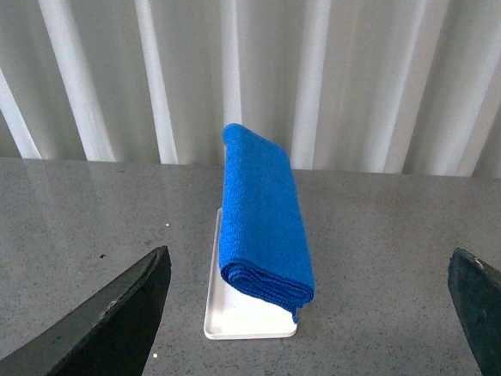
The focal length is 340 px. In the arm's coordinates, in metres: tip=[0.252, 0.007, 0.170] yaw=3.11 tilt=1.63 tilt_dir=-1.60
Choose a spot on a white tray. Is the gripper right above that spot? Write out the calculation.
White tray: at (248, 309)
Going straight down, the gripper lands: below the picture
Offset right in the picture ~ -0.033 m
Offset up in the picture ~ 0.234 m
Picture right, in the arm's axes = (cos(yaw), sin(yaw)) = (cos(3.11), sin(3.11)) = (-1.000, 0.032)
Picture up, in the arm's axes = (-sin(yaw), cos(yaw)) = (-0.032, -1.000)
Move = offset right * picture right + offset up * picture up = -0.033 * (-1.000, 0.032) + 0.234 * (-0.032, -1.000) = (0.026, -0.235) m
Goal = tip + move = (0.252, 0.007) + (0.026, -0.235) = (0.278, -0.228) m
Length of the move = sqrt(0.026**2 + (-0.235)**2) = 0.236 m
Lined up (within 0.02 m)? 0.236 >= 0.02, so no
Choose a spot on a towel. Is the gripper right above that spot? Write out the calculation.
Towel: at (262, 218)
Going straight down, the gripper lands: below the picture
Offset right in the picture ~ -0.018 m
Offset up in the picture ~ 0.224 m
Picture right, in the arm's axes = (cos(yaw), sin(yaw)) = (cos(3.11), sin(3.11)) = (-1.000, 0.032)
Picture up, in the arm's axes = (-sin(yaw), cos(yaw)) = (-0.032, -1.000)
Move = offset right * picture right + offset up * picture up = -0.018 * (-1.000, 0.032) + 0.224 * (-0.032, -1.000) = (0.011, -0.225) m
Goal = tip + move = (0.252, 0.007) + (0.011, -0.225) = (0.263, -0.218) m
Length of the move = sqrt(0.011**2 + (-0.225)**2) = 0.225 m
Lined up (within 0.02 m)? 0.225 >= 0.02, so no
